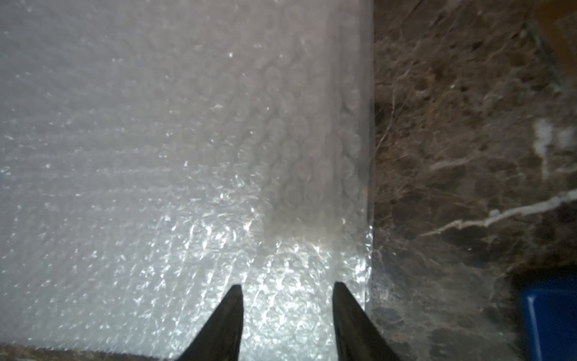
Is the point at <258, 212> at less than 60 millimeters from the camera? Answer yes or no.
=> No.
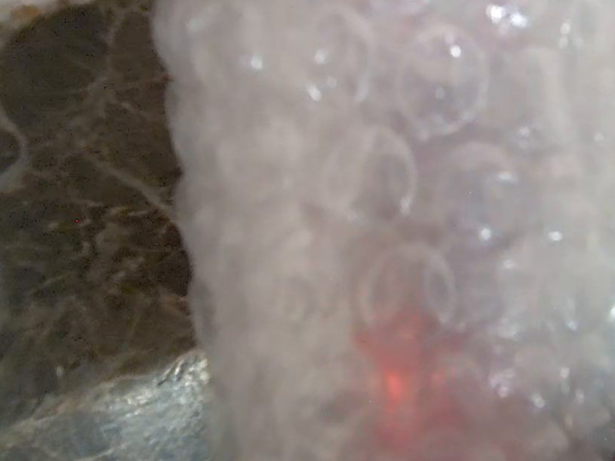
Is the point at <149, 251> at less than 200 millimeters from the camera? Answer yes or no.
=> Yes.
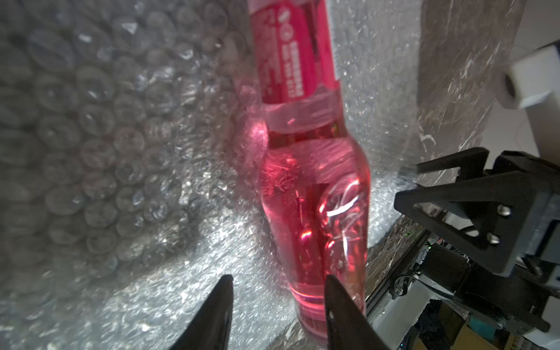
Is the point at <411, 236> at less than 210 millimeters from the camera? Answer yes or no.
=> No.
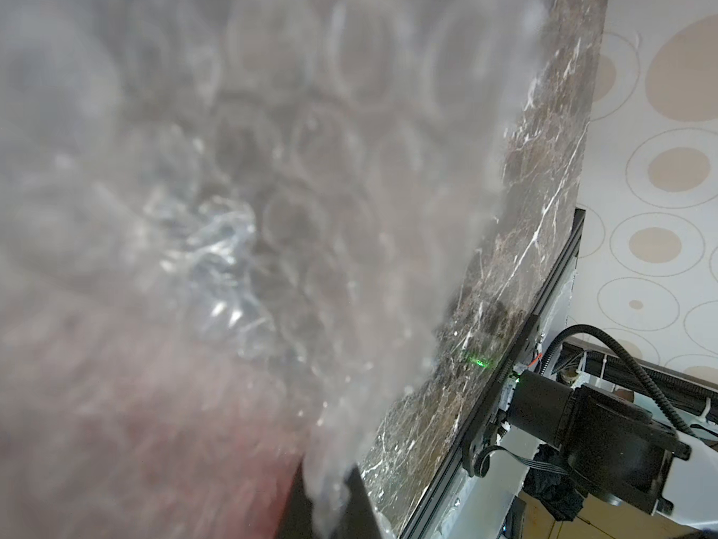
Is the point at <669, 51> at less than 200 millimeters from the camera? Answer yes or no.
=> No.
